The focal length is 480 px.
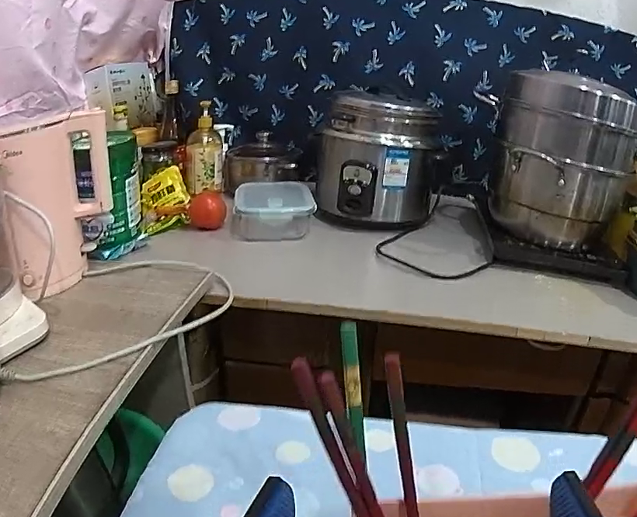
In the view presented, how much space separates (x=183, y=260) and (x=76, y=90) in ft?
1.663

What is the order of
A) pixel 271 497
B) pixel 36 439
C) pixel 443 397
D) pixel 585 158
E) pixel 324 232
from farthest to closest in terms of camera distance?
pixel 443 397
pixel 324 232
pixel 585 158
pixel 36 439
pixel 271 497

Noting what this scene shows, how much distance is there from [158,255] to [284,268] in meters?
0.235

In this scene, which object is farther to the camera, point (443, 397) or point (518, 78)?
point (443, 397)

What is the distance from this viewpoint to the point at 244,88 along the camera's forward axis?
1186mm

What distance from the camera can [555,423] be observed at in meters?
0.894

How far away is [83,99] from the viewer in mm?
940

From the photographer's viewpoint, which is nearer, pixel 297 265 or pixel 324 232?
pixel 297 265

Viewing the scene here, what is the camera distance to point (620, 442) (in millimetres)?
208

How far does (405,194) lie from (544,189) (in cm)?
26.7

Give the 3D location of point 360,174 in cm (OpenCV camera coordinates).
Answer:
(7.5, -15.9, 89.1)

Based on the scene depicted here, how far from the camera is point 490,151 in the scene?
3.719 feet

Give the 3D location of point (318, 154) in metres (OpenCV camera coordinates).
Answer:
(-0.004, -0.211, 0.961)

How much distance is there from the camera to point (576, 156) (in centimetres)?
72.9

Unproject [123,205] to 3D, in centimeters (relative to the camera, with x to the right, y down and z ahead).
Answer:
(-33.7, -10.2, 77.8)

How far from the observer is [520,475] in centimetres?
40.7

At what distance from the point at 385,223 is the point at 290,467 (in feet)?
1.934

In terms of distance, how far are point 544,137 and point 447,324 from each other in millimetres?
388

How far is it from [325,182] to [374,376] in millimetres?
387

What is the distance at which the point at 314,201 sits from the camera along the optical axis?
899 mm

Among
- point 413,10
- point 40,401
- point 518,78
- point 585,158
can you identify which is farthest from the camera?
point 413,10

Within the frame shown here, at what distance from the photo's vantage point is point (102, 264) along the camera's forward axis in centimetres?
71.9
